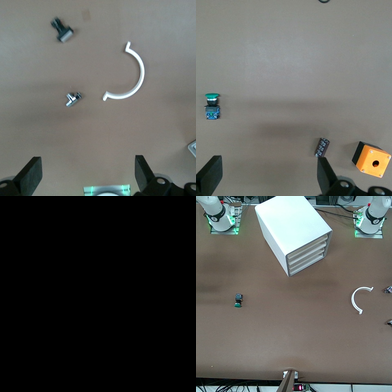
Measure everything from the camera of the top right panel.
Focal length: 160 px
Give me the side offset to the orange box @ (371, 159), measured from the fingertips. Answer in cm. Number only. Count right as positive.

28.6

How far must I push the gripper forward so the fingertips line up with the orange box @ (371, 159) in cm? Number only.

30.6

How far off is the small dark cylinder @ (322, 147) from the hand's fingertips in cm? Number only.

39.1

